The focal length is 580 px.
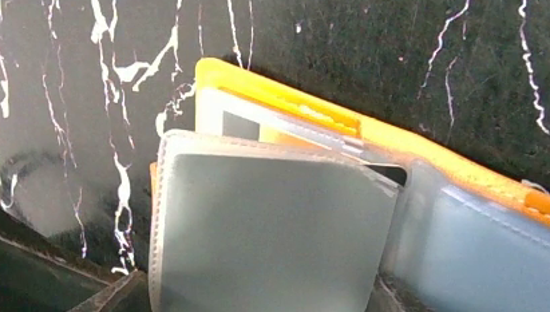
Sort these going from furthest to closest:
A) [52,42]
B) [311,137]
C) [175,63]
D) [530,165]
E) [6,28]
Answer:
[6,28], [52,42], [175,63], [311,137], [530,165]

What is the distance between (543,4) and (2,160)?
0.970 feet

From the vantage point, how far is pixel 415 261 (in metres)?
0.13

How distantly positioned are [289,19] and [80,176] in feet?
0.48

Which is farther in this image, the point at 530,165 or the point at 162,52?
the point at 162,52

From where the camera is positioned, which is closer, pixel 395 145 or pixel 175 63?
pixel 395 145

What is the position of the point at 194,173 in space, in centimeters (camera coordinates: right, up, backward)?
(-1.8, -0.4, -12.8)

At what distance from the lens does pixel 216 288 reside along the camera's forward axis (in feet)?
0.45

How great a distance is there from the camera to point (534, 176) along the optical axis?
0.377 feet

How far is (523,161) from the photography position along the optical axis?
11.6 cm

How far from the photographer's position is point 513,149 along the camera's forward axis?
0.12m

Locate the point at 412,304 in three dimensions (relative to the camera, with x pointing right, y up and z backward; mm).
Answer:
(27, -30, -112)

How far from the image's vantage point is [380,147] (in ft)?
0.44

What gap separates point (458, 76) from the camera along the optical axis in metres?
0.12

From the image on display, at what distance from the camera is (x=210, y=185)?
12.9 cm

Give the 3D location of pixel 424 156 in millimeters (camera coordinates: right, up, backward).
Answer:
(33, 0, -130)

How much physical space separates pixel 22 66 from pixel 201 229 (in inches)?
7.04

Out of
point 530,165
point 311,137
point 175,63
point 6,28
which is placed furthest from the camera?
point 6,28

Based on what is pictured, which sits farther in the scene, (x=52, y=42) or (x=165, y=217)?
(x=52, y=42)

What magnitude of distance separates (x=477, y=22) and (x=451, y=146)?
2.6 cm

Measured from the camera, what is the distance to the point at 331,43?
0.469 ft

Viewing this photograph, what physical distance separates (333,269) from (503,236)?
0.04 meters

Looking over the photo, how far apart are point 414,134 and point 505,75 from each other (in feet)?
0.08
